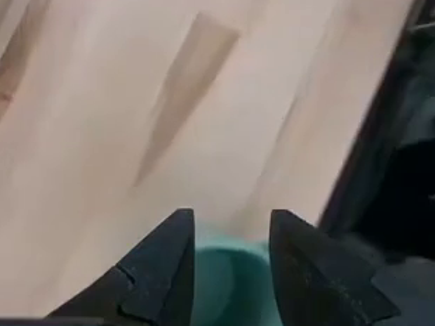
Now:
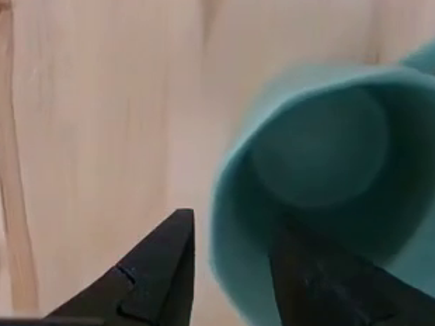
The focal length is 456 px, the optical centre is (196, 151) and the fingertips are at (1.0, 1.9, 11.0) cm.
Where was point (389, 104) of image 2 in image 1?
[237, 268]
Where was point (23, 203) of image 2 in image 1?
out of view
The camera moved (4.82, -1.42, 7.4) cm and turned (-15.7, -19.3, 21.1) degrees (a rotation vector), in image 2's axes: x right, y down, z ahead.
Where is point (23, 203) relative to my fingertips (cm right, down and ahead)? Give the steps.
In image 1: out of view, so can't triangulate
Estimated depth ≈ 23.8 cm
Right of the camera = (x - centre x) × depth / focal length = (23 - 196) × 23.8 / 456 = -9.0 cm
Down from the camera = (y - centre y) × depth / focal length = (203 - 151) × 23.8 / 456 = 2.7 cm
From the fingertips = (right, down, depth) - fingertips = (-9.0, 2.7, 23.8) - (1.0, 1.9, 11.0) = (-10.0, 0.8, 12.8) cm
Between the fingers? no
